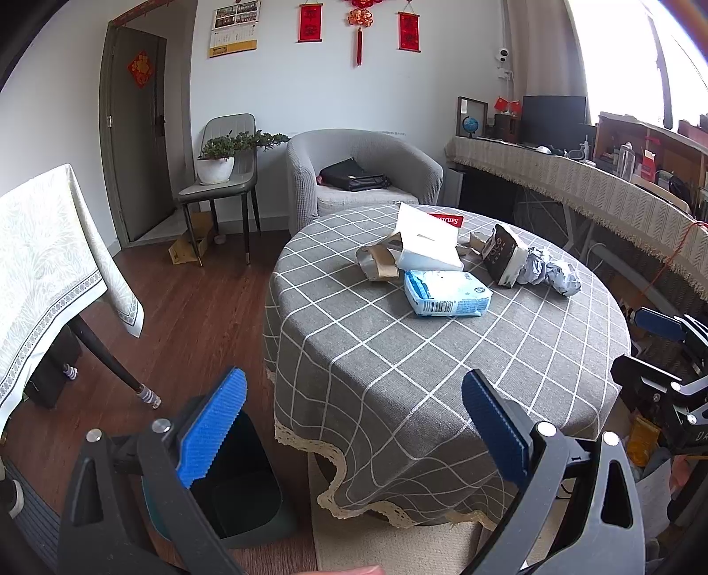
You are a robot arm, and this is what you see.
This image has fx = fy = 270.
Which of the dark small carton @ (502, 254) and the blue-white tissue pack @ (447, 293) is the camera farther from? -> The farther one is the dark small carton.
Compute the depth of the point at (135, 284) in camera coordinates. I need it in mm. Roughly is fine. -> It's about 1215mm away.
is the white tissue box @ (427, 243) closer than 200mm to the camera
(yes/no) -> no
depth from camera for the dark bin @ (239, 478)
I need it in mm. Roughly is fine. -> Looks like 494mm.
